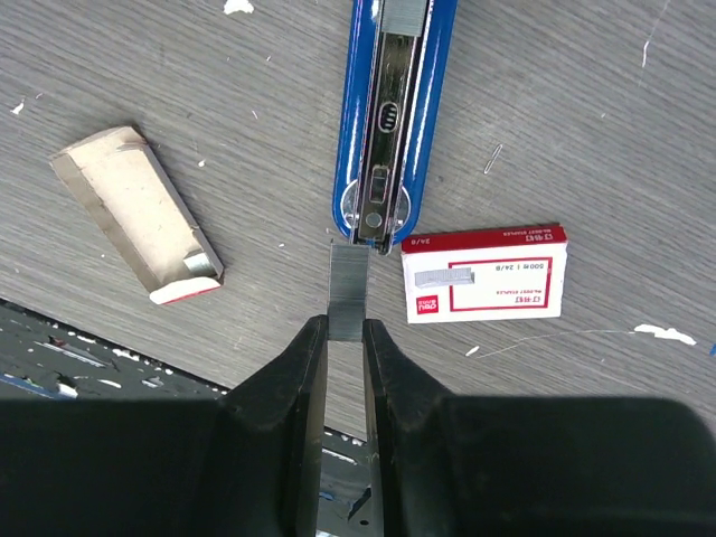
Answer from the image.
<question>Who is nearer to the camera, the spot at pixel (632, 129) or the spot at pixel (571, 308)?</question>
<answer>The spot at pixel (632, 129).</answer>
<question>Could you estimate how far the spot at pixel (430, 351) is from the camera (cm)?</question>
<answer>23.1 cm.</answer>
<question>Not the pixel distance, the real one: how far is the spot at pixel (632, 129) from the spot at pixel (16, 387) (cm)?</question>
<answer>36.2 cm.</answer>
